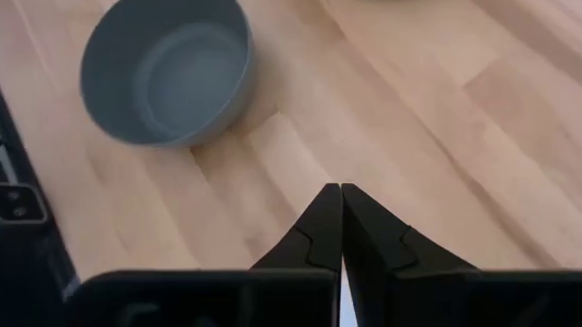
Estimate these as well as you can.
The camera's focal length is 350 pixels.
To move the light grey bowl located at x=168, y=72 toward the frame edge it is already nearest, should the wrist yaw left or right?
Right

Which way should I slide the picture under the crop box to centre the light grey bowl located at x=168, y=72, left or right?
Right

